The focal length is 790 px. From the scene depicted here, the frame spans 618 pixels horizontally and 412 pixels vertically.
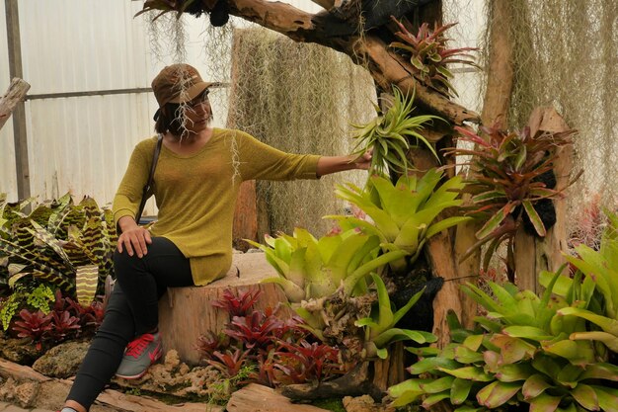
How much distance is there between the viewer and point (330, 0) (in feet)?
8.30

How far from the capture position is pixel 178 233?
3.11 metres

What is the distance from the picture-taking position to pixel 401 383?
2.27 m

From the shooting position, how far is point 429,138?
2486 millimetres

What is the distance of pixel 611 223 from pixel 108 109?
612cm

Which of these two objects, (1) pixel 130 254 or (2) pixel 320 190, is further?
(2) pixel 320 190

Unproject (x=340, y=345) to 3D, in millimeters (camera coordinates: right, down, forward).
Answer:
(98, 439, 2490)

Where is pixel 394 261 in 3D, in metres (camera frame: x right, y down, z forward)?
(0.27, 0.18, 2.52)

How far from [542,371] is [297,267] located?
842 mm

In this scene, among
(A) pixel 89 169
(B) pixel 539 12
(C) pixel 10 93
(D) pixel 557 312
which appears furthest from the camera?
(A) pixel 89 169

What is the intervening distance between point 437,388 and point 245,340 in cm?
101

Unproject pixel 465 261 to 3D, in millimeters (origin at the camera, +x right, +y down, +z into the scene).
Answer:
(493, 174, 2486)

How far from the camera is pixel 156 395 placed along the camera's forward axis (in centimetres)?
304

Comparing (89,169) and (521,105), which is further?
(89,169)

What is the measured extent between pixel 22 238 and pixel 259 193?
1.58 m

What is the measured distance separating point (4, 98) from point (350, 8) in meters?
2.90

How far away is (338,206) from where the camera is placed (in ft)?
16.0

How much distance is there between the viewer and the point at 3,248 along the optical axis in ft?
12.7

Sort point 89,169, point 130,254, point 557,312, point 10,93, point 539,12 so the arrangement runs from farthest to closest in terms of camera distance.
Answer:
point 89,169, point 10,93, point 130,254, point 539,12, point 557,312

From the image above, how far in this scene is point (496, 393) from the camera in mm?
2023

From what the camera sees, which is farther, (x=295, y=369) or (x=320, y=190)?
(x=320, y=190)

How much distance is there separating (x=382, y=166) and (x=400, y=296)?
414 millimetres

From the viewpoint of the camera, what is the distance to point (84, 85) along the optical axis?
7.75 m
